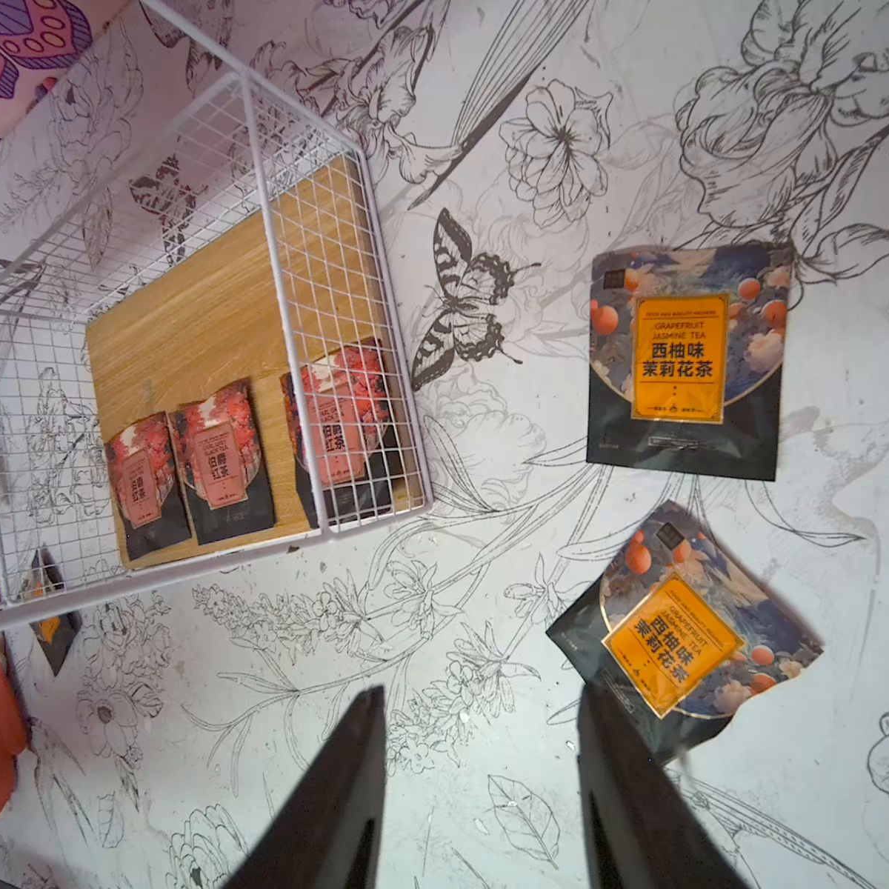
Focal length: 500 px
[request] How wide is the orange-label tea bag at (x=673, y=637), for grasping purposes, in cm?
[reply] 4.9 centimeters.
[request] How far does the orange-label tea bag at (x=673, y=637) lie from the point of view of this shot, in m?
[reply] 0.218 meters.
